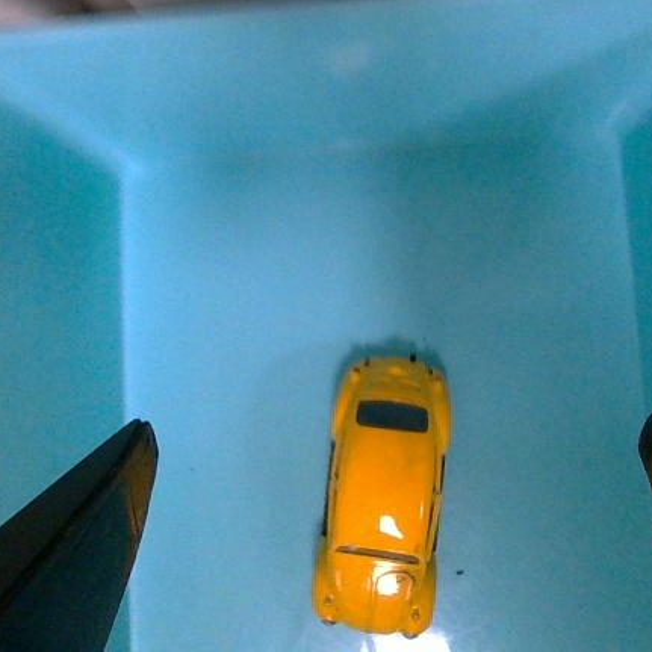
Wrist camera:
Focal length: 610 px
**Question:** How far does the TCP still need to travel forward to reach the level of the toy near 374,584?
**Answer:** Looks like 2.3 inches.

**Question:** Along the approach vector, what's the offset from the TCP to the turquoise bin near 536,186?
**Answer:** About 6.8 inches, forward only.

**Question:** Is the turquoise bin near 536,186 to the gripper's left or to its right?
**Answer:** Right, that's it.

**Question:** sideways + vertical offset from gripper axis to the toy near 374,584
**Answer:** It's 0.2 inches right and 5.0 inches down in the gripper's frame.

